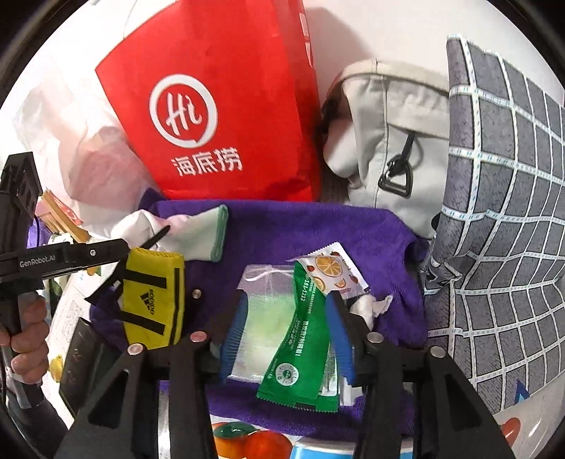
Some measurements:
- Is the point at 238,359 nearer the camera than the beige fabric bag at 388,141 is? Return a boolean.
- True
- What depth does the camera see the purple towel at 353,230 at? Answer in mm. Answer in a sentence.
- The range from the camera to the purple towel at 353,230 is 211 mm.
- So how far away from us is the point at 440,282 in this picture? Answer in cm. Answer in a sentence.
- The point at 440,282 appears at a camera distance of 14.7 cm.
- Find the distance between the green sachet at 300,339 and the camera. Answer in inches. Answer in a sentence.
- The distance between the lens and the green sachet at 300,339 is 5.7 in.
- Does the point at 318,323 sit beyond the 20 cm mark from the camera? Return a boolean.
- False
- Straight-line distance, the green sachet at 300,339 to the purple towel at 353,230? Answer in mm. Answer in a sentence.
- From the green sachet at 300,339 to the purple towel at 353,230 it is 119 mm.
